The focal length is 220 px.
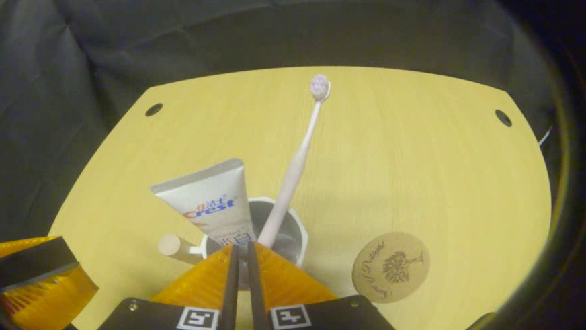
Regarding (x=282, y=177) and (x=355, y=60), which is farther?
(x=355, y=60)

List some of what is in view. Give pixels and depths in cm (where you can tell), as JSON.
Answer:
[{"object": "white cup", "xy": [292, 238]}, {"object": "round wooden coaster", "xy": [390, 267], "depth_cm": 19.4}, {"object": "wooden handle", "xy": [173, 246], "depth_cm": 14.4}, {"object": "desk", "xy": [419, 152], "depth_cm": 29.4}, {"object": "toothpaste tube", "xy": [214, 199]}, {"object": "pale toothbrush", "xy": [299, 152]}]

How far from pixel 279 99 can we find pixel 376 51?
269 mm

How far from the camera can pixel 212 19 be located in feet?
1.23

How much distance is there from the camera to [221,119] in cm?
40.1

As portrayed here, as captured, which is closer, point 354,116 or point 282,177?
point 282,177

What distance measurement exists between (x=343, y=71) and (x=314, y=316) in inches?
20.95

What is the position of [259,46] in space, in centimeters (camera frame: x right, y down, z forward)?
(-6.5, -32.2, 43.8)

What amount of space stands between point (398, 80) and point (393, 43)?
10.0cm

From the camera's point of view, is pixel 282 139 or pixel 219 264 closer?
pixel 219 264

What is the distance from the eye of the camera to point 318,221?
0.25m

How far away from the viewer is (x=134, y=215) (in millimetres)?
272

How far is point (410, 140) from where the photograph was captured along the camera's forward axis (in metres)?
0.31

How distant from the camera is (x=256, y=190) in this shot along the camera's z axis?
286mm

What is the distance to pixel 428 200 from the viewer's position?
0.797 ft

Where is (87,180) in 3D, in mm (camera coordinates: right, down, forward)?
(-486, 45, 341)

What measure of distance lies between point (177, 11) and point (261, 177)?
524 mm

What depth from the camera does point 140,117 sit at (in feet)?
1.56
